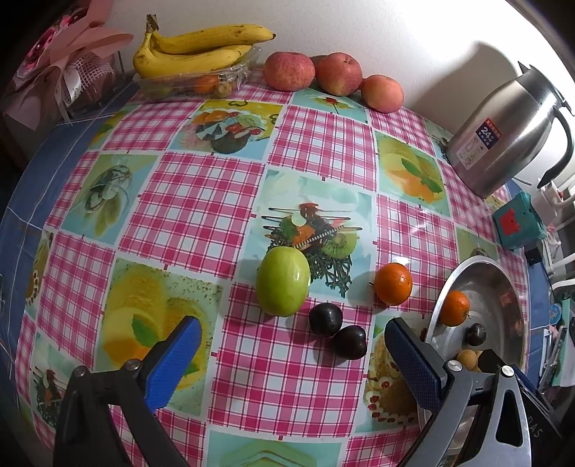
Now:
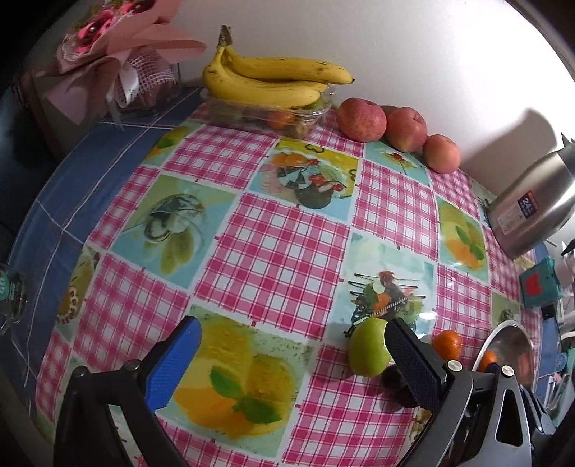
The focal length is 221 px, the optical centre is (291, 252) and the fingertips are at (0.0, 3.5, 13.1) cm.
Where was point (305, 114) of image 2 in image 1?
[221, 72]
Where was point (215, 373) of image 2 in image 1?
[136, 322]
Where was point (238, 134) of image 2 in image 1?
[168, 106]
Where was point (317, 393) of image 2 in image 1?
[233, 339]
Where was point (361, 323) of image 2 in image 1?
[268, 254]
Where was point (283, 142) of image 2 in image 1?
[207, 104]
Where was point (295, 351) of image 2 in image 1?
[205, 292]
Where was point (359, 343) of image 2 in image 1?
[262, 275]
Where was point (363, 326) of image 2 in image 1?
[269, 256]
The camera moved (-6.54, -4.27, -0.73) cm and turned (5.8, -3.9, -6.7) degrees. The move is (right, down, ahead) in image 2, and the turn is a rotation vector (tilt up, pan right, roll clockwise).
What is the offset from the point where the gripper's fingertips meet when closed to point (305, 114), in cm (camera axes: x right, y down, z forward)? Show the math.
Match in image 1: (221, 72)
Lens distortion: too large to triangulate
Estimated depth ≈ 24.0 cm
Right of the camera ≈ 1.7 cm
Down from the camera ≈ -17.5 cm
From the fingertips = (right, down, depth) - fingertips = (1.7, -17.5, 24.0) - (0.0, 3.5, 13.1) = (1.7, -21.0, 10.9) cm
If I closed now, would that point be between the fingertips? no
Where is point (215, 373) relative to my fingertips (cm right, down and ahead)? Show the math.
Match in image 1: (136, 322)
Lens distortion: too large to triangulate
Estimated depth ≈ 15.8 cm
Right of the camera ≈ -6.4 cm
Down from the camera ≈ 10.2 cm
From the fingertips = (right, down, depth) - fingertips = (-6.4, 10.2, 15.8) - (0.0, 3.5, 13.1) = (-6.4, 6.7, 2.7) cm
If I closed now, would that point be between the fingertips? no
